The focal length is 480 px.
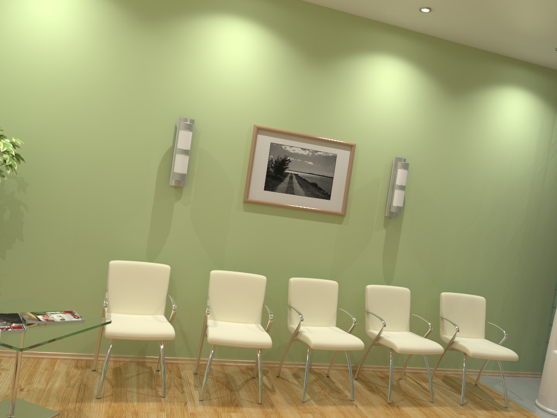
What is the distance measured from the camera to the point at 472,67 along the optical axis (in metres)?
4.88

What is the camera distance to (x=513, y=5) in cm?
384

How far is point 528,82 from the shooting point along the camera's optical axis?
5084 millimetres

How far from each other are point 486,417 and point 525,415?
46 cm

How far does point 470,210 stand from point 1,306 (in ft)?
14.0

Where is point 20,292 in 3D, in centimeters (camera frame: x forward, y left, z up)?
(385, 206, -66)

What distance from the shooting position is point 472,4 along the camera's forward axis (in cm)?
391

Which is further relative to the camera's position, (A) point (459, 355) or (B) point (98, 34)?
(A) point (459, 355)

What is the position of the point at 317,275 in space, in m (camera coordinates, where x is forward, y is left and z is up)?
(4.56, -0.37, -0.62)

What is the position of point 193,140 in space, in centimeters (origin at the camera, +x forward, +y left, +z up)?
(415, 73, 59)

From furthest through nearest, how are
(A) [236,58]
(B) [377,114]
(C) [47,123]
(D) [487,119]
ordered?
1. (D) [487,119]
2. (B) [377,114]
3. (A) [236,58]
4. (C) [47,123]

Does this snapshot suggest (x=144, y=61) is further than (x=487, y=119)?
No

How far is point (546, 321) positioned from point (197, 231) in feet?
13.2

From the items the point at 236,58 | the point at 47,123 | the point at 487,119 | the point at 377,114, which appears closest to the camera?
the point at 47,123

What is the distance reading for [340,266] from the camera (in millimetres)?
4618

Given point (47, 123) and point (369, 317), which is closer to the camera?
point (47, 123)

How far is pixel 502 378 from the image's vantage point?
437 cm

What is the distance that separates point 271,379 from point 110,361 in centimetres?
137

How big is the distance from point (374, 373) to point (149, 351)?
7.11 feet

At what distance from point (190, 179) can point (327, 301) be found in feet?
5.40

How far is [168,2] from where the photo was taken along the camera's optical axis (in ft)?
13.2

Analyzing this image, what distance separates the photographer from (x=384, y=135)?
15.3 feet

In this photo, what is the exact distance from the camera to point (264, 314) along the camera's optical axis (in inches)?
175
